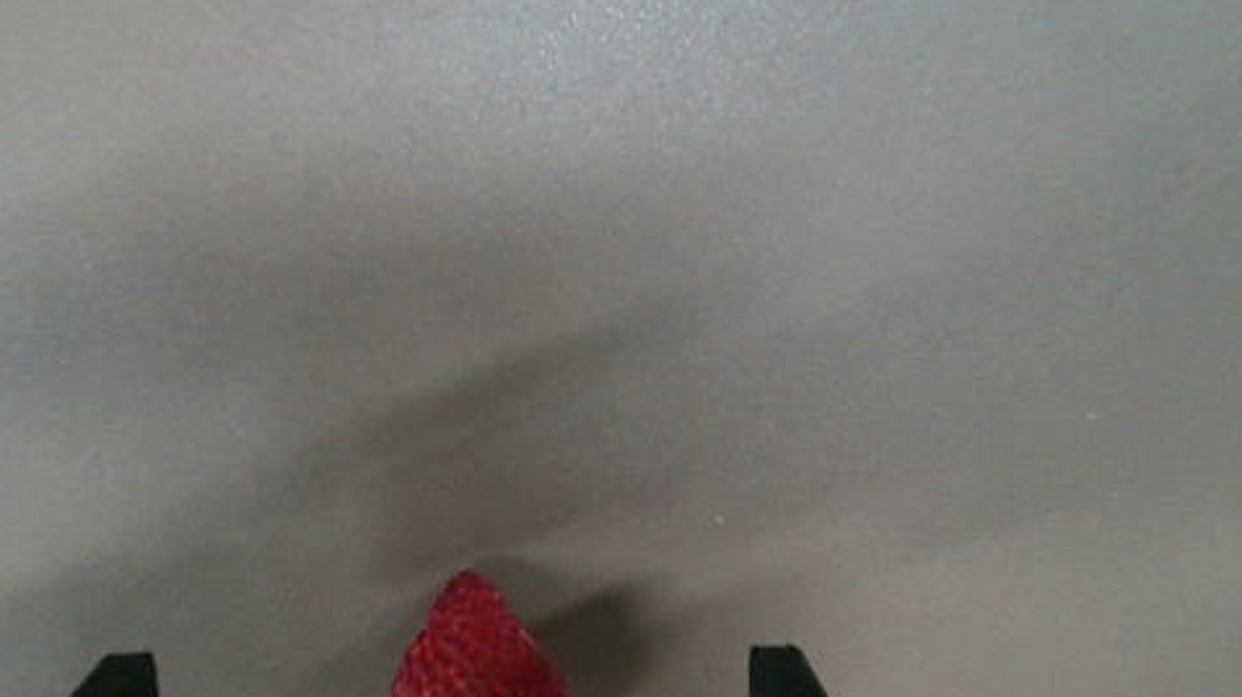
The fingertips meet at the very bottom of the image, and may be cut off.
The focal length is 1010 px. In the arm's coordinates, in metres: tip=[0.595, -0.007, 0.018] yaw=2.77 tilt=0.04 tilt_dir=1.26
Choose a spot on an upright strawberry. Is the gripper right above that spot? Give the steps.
Upright strawberry: pixel (475, 690)
Going straight down, the gripper lands at: (463, 600)
Gap right in the picture ≈ 0.002 m
Gap up in the picture ≈ -0.012 m
Picture right, in the arm's axes = (cos(yaw), sin(yaw)) = (cos(2.77), sin(2.77)) = (-0.932, 0.363)
Picture up, in the arm's axes = (-sin(yaw), cos(yaw)) = (-0.363, -0.932)
Move = gap right · picture right + gap up · picture up = 0.002 · (-0.932, 0.363) + (-0.012) · (-0.363, -0.932) = (0.002, 0.012) m
New position = tip + move = (0.595, -0.007) + (0.002, 0.012) = (0.597, 0.005) m
Length of the move = √(0.002² + 0.012²) = 0.012 m
Lined up (within 0.02 m)? 0.012 < 0.02, so yes
